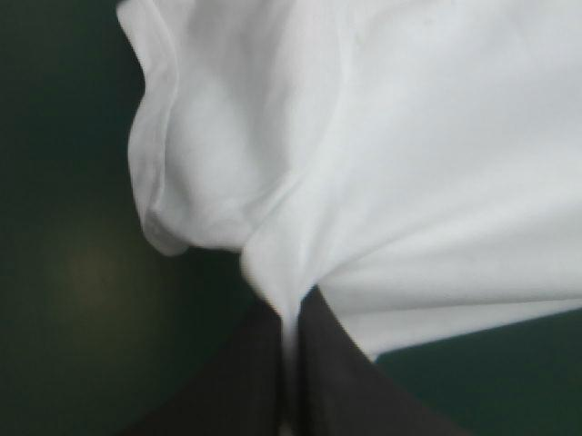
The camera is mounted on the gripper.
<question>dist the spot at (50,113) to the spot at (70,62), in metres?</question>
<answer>0.030</answer>
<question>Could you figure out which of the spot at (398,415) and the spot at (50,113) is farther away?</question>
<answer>spot at (50,113)</answer>
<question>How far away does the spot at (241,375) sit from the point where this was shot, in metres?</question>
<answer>0.075</answer>
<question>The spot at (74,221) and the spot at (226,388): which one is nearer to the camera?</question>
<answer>spot at (226,388)</answer>
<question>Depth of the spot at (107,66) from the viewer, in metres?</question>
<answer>0.253</answer>
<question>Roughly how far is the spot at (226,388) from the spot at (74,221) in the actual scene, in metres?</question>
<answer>0.214</answer>
